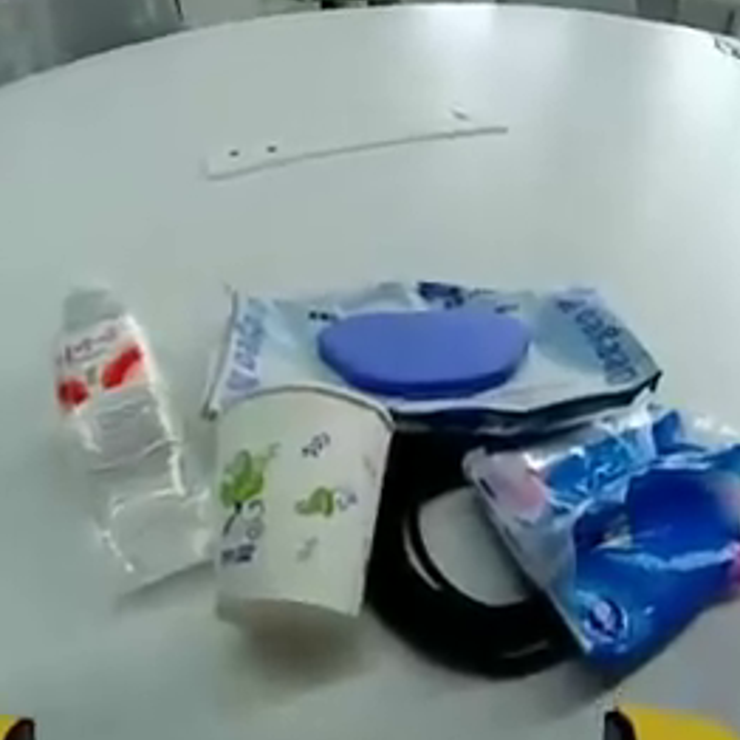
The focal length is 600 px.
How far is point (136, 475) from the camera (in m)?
0.235
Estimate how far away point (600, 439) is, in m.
0.255
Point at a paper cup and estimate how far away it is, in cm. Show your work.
Pixel: (297, 478)
Edges: (216, 508), (377, 508)
Apparent size = 377 - 216 = 161 px
Actual size ~ 5.9 cm
Distance = focal length * actual size / apparent size = 600 * 5.9 / 161 = 22.0 cm
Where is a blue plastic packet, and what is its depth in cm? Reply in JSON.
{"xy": [619, 515], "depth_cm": 22.7}
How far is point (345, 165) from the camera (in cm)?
45.8
